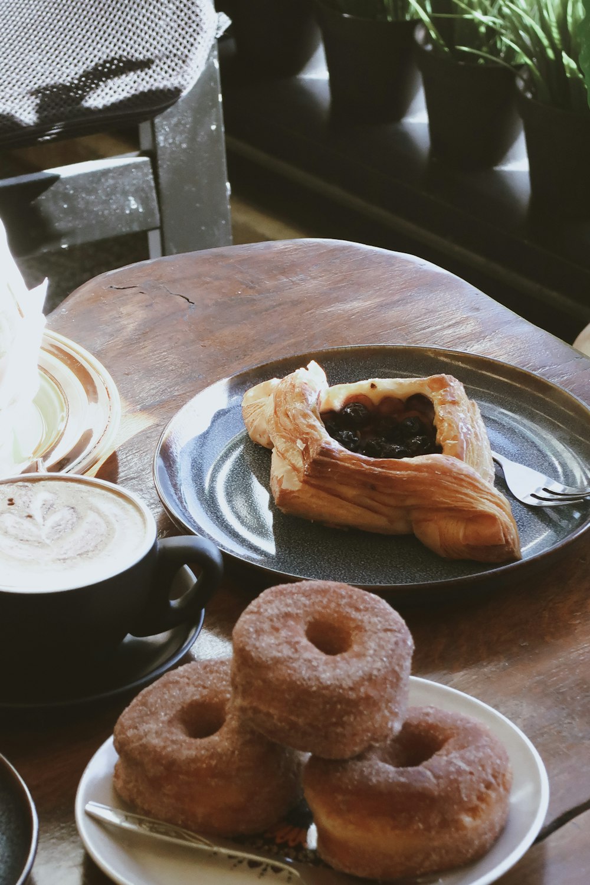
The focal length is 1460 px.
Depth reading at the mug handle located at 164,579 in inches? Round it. 23 inches.
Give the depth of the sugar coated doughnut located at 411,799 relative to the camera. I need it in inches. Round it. 20 inches.
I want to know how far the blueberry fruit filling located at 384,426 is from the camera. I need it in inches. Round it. 29 inches.
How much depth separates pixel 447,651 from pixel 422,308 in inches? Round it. 12 inches.
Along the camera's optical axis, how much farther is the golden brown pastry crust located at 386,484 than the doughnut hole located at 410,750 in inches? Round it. 6 inches.
